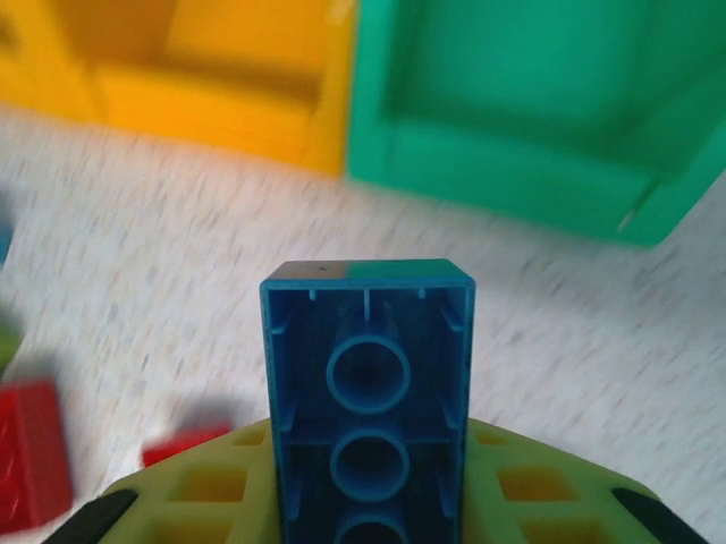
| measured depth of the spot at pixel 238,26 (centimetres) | 21.4 |
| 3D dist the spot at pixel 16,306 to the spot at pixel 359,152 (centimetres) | 19.1 |
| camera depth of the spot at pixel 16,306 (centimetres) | 22.0 |
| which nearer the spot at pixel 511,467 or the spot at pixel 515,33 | spot at pixel 511,467 |
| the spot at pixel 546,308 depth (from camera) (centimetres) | 19.3 |
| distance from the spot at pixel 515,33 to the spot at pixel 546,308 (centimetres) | 12.5 |
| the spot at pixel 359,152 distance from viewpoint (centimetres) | 16.5 |
